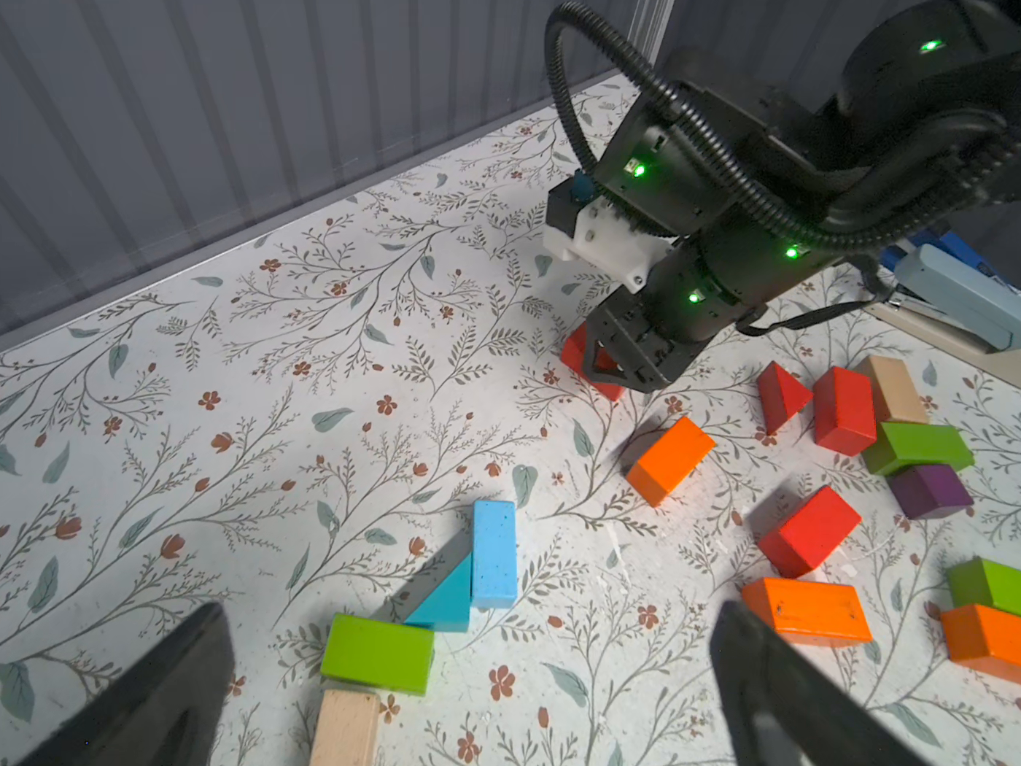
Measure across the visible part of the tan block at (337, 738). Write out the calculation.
Real span ≈ 3.2 cm
Edges: (315, 736), (375, 743)
Span in the image = sqrt((375 - 315)^2 + (743 - 736)^2) = 60 px
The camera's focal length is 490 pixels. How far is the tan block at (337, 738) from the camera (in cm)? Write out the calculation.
Distance from the camera = focal length * real span / span in the image = 490 * 3.2 / 60 = 26.1 cm
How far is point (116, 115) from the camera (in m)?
0.401
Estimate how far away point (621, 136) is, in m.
0.231
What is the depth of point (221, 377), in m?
0.406
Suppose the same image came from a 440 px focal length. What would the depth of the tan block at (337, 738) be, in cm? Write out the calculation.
Distance from the camera = focal length * real span / span in the image = 440 * 3.2 / 60 = 23.5 cm
